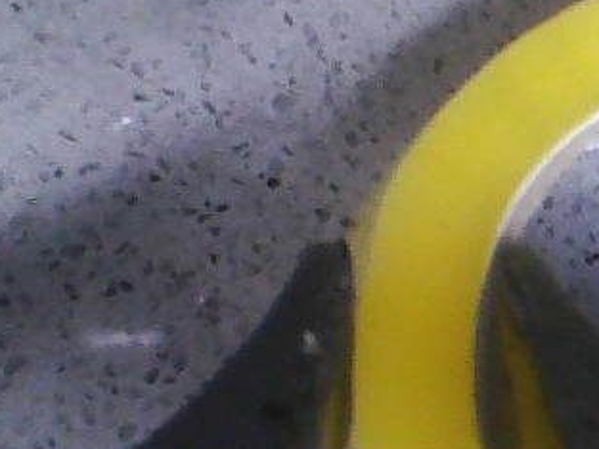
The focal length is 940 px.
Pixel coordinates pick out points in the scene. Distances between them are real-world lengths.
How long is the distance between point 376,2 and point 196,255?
0.178 ft

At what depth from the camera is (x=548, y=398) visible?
0.262 feet

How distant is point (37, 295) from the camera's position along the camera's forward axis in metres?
0.159

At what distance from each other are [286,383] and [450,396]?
20mm

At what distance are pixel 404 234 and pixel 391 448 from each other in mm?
46

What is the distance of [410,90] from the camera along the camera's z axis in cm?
16.6

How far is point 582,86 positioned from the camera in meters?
0.121

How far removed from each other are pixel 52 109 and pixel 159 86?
17 mm

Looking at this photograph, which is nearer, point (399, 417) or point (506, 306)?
point (399, 417)

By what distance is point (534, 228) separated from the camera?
0.547ft

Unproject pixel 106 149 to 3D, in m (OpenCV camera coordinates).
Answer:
(-0.032, -0.013, 0.161)

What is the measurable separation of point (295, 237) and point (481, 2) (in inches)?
2.16

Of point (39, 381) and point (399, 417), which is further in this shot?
point (39, 381)

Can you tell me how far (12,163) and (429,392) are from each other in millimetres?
84

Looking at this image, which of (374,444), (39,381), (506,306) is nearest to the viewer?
(374,444)

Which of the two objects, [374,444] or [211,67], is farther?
[211,67]

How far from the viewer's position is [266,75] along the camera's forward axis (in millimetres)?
164

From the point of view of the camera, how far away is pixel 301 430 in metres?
0.077

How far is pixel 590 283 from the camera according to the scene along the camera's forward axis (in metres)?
0.167

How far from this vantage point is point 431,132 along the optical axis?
0.120 m

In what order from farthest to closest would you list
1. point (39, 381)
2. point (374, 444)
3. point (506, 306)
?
point (39, 381) → point (506, 306) → point (374, 444)

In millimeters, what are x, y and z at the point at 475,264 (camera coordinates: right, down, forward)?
(21, 5, 114)

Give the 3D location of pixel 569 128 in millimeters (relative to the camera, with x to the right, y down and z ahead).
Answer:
(35, -12, 120)
